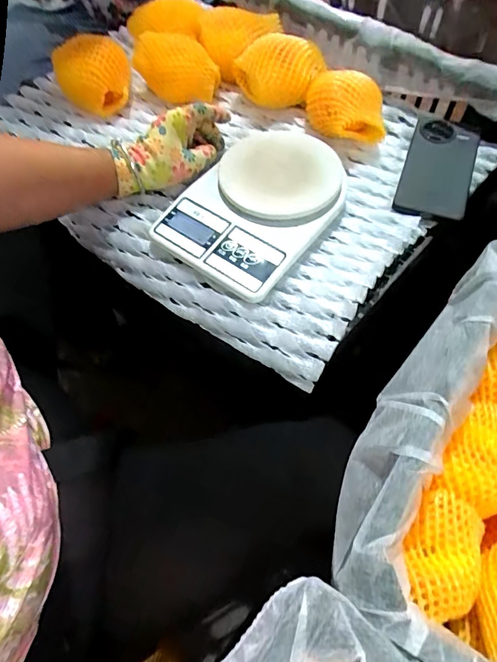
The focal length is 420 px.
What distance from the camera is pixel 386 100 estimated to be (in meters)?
0.540

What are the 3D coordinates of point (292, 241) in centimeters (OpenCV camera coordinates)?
(4.4, -8.9, 41.8)

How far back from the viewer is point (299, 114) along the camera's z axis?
20.81 inches

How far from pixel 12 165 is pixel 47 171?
3.3cm

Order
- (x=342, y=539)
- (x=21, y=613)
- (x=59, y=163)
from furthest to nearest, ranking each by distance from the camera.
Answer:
(x=59, y=163)
(x=342, y=539)
(x=21, y=613)

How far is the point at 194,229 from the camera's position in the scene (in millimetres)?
442

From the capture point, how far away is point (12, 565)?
0.230m

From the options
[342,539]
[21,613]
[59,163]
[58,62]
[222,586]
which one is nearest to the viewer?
[21,613]

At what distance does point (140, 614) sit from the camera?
0.361 m

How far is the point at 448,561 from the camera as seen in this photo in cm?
34.4

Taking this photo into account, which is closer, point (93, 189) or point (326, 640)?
point (326, 640)

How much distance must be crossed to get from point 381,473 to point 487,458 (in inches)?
4.94

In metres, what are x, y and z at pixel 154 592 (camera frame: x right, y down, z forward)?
(-0.084, 0.235, 0.374)

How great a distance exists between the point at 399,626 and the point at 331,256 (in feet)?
1.046

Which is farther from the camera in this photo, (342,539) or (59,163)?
(59,163)

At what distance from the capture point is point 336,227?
0.461m

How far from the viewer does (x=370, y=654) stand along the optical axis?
24.7 cm

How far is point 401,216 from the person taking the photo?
0.458 metres

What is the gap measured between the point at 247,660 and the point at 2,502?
0.181m

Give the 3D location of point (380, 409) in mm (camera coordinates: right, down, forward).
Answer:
(110, 66, 348)

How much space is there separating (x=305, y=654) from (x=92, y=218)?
1.505 ft

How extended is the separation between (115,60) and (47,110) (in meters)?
0.113

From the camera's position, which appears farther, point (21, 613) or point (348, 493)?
point (348, 493)
